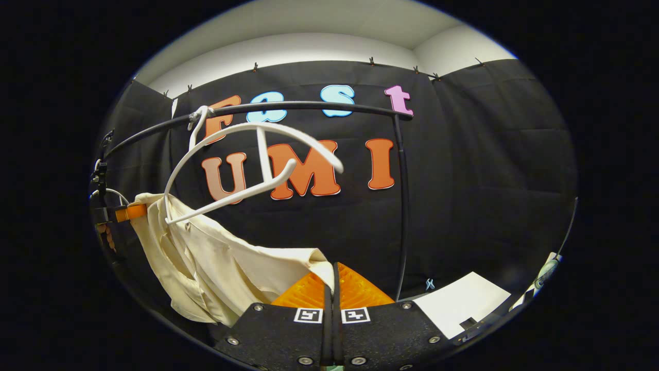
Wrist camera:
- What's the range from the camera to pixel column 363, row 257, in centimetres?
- about 101.4 cm
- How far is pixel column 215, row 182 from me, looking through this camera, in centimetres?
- about 84.8 cm
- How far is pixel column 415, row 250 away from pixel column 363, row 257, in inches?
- about 16.4 in
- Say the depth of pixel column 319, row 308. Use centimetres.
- about 7.4 cm
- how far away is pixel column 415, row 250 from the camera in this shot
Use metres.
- about 1.042 m
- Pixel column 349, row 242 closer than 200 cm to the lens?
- yes
